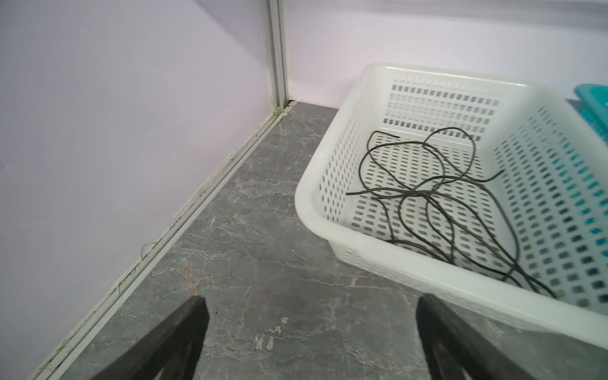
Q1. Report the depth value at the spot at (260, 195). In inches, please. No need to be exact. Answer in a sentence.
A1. The spot at (260, 195) is at a depth of 13 in.

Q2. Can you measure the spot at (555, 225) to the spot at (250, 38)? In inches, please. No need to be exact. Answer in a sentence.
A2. The segment joining the spot at (555, 225) and the spot at (250, 38) has a length of 20 in.

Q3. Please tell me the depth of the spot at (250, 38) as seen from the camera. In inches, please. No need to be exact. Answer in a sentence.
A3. Looking through the camera, the spot at (250, 38) is about 16 in away.

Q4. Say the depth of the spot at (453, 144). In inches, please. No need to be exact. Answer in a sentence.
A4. The estimated depth of the spot at (453, 144) from the camera is 15 in.

